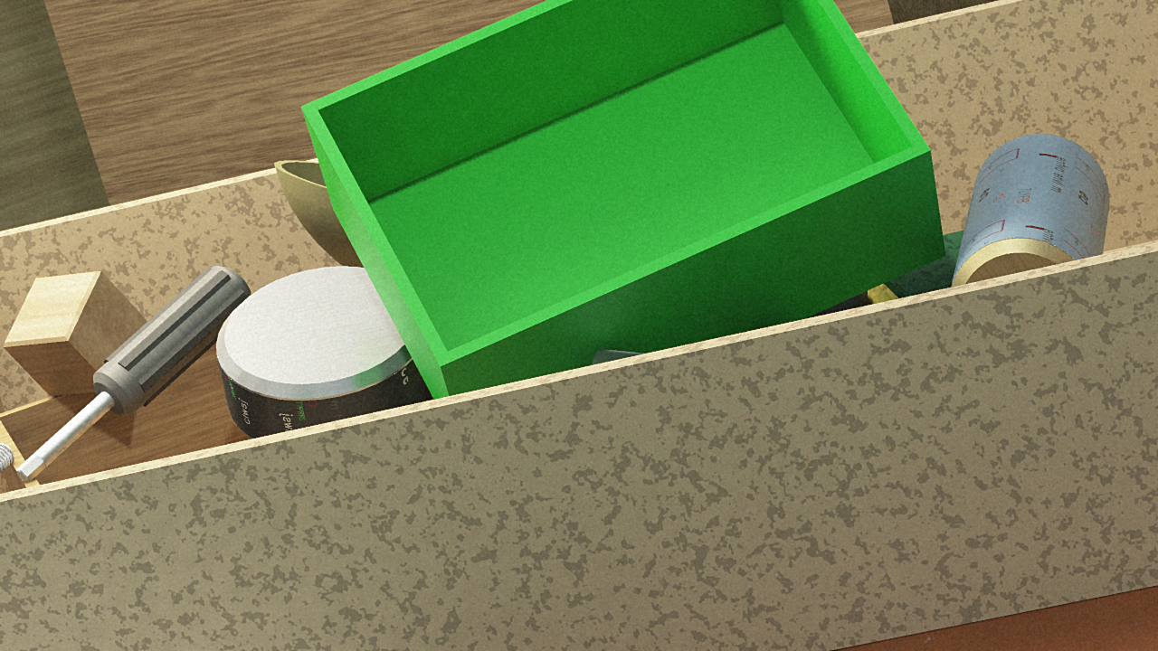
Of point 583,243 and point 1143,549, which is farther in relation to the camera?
point 583,243

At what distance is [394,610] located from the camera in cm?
164.7

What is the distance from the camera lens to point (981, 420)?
5.209 feet

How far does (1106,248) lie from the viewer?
77.51 inches

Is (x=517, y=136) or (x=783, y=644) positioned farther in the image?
(x=517, y=136)

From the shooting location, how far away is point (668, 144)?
1.78 metres

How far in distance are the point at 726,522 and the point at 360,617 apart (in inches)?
5.52

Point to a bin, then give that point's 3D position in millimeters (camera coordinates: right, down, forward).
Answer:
(623, 182), at (17, -56, 1771)

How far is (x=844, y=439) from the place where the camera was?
1.60m

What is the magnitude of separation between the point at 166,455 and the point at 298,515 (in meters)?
0.34

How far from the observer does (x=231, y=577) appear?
165.2cm

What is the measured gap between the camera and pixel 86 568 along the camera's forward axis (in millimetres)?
1660

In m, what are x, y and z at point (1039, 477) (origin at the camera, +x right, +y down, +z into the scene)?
(0.161, 0.053, 1.591)

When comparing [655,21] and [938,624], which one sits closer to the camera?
[938,624]

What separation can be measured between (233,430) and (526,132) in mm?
251

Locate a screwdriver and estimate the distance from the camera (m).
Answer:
(152,357), 1.860 m

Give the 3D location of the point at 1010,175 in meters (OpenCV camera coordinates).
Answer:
(0.163, -0.057, 1.726)

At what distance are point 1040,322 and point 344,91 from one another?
312 mm

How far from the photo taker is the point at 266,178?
2018 millimetres
